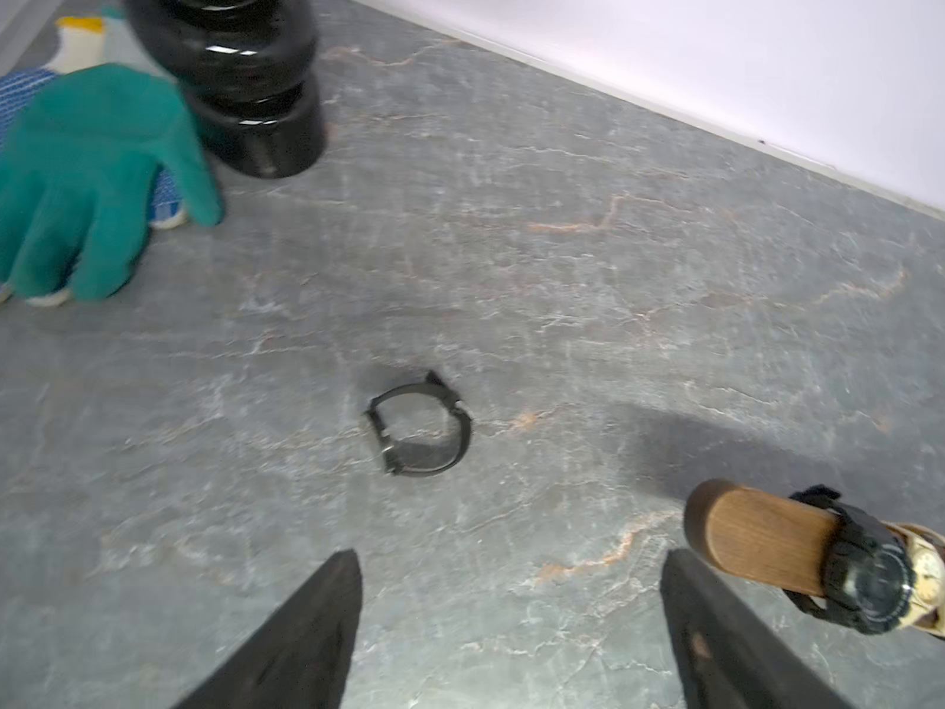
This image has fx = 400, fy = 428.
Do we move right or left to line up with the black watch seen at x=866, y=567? Right!
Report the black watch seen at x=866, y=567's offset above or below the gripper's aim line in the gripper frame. Move 0.120 m down.
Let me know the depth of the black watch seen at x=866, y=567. 0.228 m or so.
